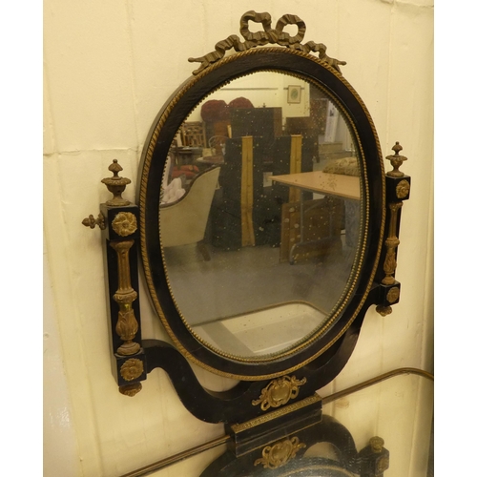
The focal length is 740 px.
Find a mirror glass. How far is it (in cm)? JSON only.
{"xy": [262, 215], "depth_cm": 122.1}
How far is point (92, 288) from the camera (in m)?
1.149
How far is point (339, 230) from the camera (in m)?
1.322
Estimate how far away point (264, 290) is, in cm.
126.1
